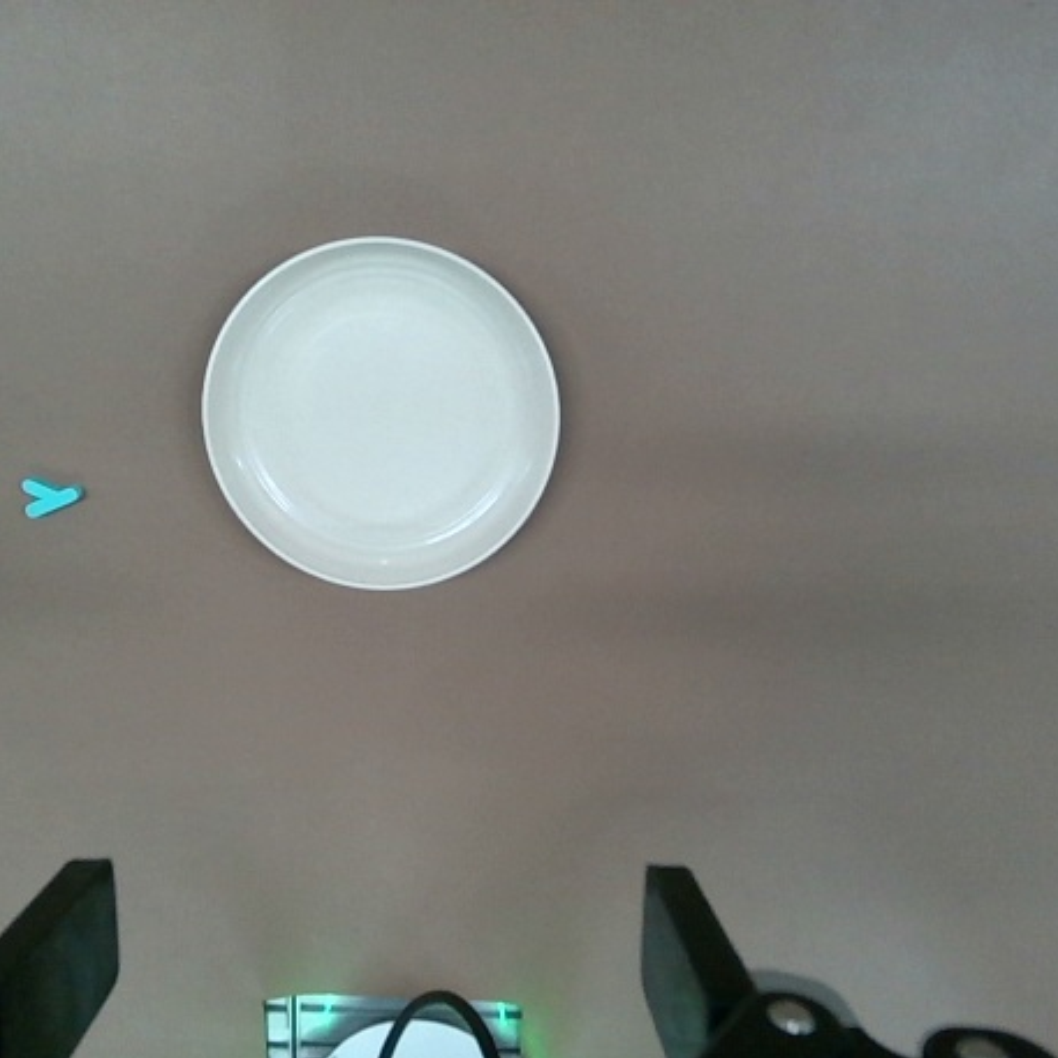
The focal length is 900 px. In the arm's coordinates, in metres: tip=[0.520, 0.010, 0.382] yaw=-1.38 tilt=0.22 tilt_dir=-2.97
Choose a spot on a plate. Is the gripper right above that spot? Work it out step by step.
Plate: pixel (378, 403)
Spot straight below the gripper: (424, 448)
Gap right in the picture ≈ -0.025 m
Gap up in the picture ≈ 0.026 m
Picture right, in the arm's axes = (cos(yaw), sin(yaw)) = (cos(-1.38), sin(-1.38)) = (0.190, -0.982)
Picture up, in the arm's axes = (-sin(yaw), cos(yaw)) = (0.982, 0.190)
Move = gap right · picture right + gap up · picture up = -0.025 · (0.190, -0.982) + 0.026 · (0.982, 0.190) = (0.021, 0.029) m
New position = tip + move = (0.520, 0.010) + (0.021, 0.029) = (0.541, 0.039) m
Distance to move = √(0.021² + 0.029²) = 0.036 m
Lined up (within 0.02 m)? 0.036 ≥ 0.02, so no
